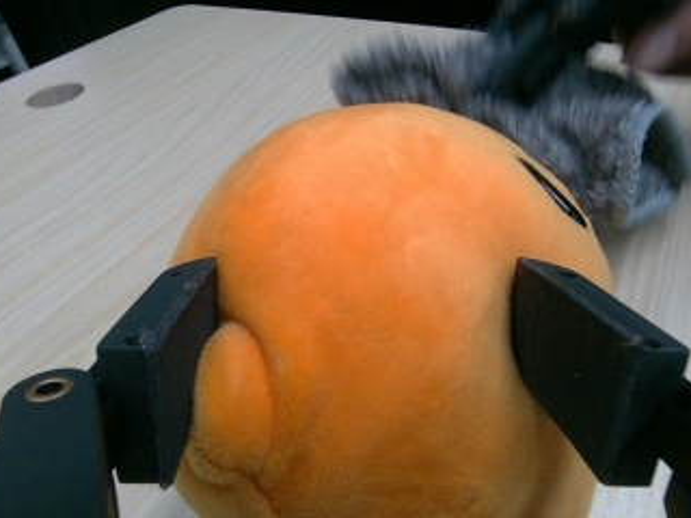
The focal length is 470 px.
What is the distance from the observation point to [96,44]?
0.497m

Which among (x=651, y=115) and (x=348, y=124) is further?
(x=651, y=115)

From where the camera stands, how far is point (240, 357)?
0.084m

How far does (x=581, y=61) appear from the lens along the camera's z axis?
0.179 meters

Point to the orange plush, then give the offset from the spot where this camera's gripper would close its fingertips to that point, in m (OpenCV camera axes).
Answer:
(385, 303), offset (0.003, 0.000, -0.031)

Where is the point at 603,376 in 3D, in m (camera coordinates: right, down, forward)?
(0.037, 0.017, 0.069)

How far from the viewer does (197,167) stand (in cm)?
30.1

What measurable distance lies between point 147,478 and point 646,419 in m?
0.072

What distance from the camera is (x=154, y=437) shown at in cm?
6.7

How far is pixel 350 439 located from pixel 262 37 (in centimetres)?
47.0

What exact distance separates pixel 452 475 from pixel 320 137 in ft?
0.230

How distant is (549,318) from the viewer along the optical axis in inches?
3.21

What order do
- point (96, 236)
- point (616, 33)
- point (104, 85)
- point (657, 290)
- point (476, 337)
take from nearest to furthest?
point (476, 337) → point (616, 33) → point (657, 290) → point (96, 236) → point (104, 85)

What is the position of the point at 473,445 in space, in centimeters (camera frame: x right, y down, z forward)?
(2.2, 3.2, 8.1)

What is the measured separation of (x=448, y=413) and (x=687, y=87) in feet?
1.217

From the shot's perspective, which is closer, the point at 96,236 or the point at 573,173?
the point at 573,173

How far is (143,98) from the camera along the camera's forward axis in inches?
15.07

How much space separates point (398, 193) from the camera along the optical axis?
93mm
